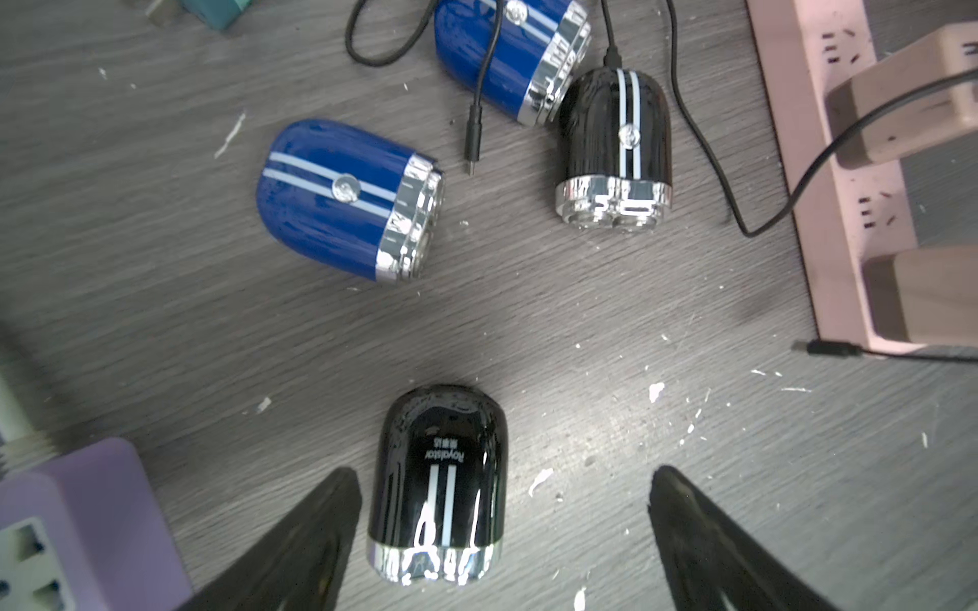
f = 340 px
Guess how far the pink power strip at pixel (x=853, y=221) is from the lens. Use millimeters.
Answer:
181 millimeters.
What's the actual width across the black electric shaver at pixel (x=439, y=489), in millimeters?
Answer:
51 millimeters.
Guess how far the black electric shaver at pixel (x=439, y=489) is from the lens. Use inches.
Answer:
5.1 inches.
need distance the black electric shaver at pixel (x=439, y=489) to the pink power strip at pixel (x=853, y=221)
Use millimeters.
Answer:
241 millimeters.
